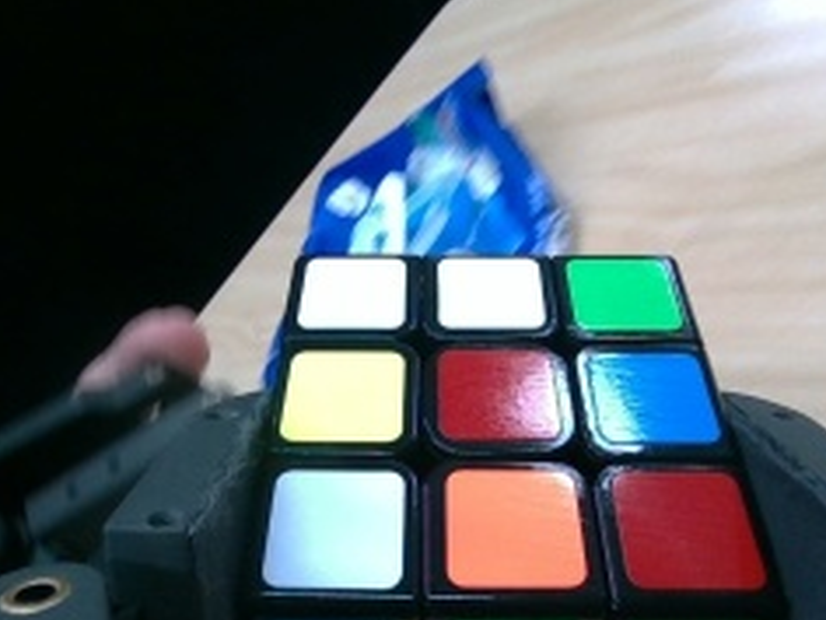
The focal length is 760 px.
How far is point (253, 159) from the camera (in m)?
0.88
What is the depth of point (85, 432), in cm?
16.6
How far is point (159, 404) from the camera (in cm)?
16.8
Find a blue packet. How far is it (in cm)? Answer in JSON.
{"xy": [439, 194], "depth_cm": 33.9}
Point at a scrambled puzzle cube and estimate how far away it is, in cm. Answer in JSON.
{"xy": [516, 593], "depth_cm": 7.5}
